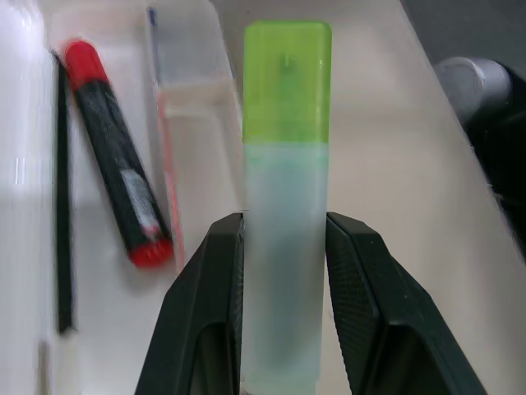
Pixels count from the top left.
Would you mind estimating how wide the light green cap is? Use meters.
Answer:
approx. 0.024 metres
